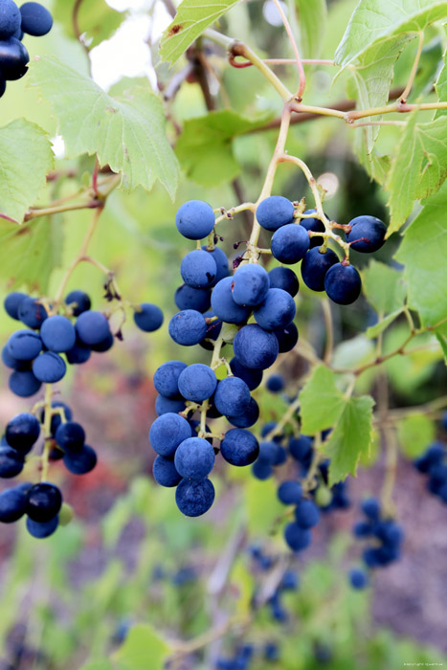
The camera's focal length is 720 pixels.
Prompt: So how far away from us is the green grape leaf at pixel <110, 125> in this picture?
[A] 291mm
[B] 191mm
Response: A

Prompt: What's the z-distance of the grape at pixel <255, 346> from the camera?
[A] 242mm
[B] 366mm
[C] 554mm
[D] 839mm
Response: A

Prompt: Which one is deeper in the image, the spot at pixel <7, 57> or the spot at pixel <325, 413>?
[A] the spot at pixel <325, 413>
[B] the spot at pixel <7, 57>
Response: A

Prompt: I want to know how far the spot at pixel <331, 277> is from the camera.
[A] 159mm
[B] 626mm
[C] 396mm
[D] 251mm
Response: D

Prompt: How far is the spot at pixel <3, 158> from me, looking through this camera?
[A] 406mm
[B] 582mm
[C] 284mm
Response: C

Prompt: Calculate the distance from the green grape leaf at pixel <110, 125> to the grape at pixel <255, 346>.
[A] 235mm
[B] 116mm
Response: B

